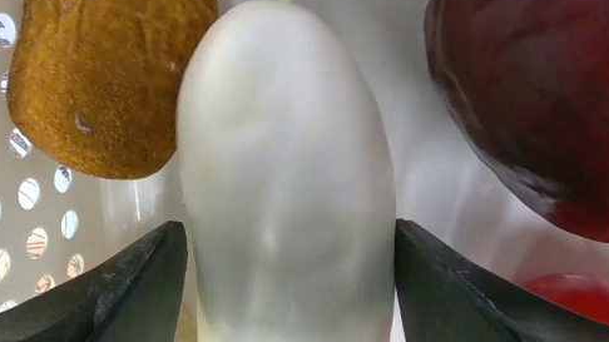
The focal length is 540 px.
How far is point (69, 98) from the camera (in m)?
0.132
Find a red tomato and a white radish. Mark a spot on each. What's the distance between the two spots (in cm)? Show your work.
Red tomato: pixel (597, 298), depth ≈ 13.5 cm
White radish: pixel (283, 143), depth ≈ 10.4 cm
Gap in the image plane ≈ 8.7 cm
Depth gap = 13.5 − 10.4 = 3.1 cm
Total distance = √(gap in the image plane² + depth gap²) = √(8.7² + 3.1²) = 9.2 cm
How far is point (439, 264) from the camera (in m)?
0.105
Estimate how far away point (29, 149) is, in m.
0.147
